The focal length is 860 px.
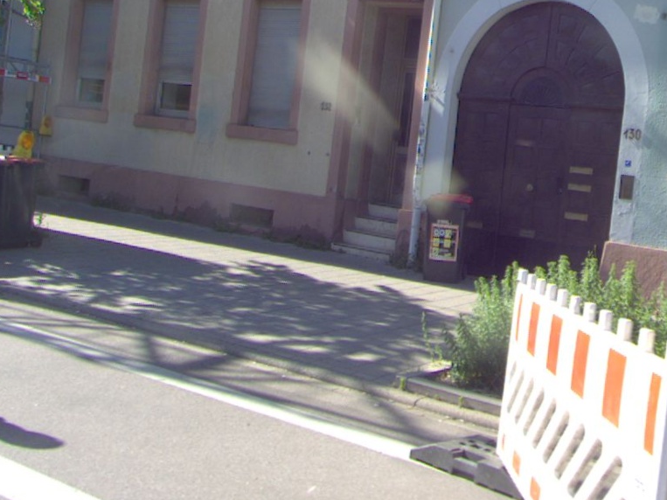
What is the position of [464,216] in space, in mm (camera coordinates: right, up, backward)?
(1626, 398, -10738)

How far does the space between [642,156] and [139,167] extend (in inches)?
357

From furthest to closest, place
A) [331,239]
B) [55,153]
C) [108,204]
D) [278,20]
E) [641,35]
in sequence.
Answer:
[55,153], [108,204], [278,20], [331,239], [641,35]

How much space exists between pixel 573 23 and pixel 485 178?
2.31m

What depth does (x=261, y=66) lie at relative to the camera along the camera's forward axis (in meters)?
14.2

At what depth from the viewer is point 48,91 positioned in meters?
17.4

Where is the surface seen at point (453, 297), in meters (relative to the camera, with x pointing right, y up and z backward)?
(1.41, -0.54, -10.12)

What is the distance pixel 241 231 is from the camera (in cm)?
1408

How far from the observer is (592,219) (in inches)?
409

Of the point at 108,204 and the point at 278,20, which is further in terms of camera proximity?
the point at 108,204

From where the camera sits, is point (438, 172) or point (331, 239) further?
point (331, 239)

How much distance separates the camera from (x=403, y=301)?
9.62m

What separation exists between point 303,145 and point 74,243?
333 centimetres

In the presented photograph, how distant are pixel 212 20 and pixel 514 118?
5.81m

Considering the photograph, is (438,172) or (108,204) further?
(108,204)

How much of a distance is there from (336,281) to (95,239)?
3804 millimetres

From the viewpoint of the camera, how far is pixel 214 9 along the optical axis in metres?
14.6

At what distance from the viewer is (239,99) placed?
560 inches

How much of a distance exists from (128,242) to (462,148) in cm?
470

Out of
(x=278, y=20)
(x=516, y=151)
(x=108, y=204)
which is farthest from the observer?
(x=108, y=204)

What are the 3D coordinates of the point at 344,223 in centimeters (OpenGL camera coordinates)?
(20, 38, -1307)

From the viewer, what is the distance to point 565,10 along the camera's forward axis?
1065cm

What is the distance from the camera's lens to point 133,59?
52.1ft
